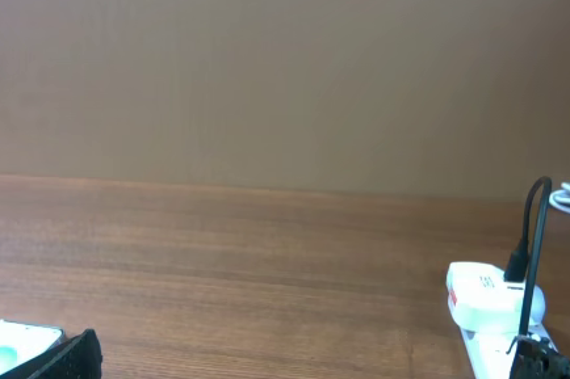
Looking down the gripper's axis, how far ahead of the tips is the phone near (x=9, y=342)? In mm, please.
184mm
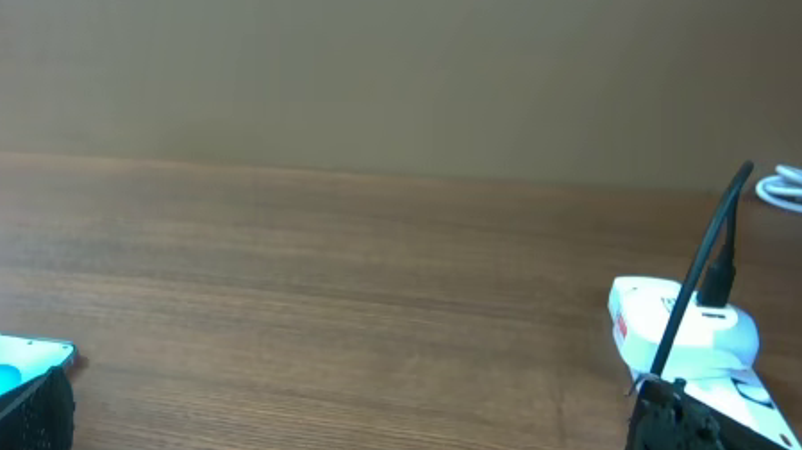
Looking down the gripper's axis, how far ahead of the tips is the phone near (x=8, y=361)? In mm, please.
209mm
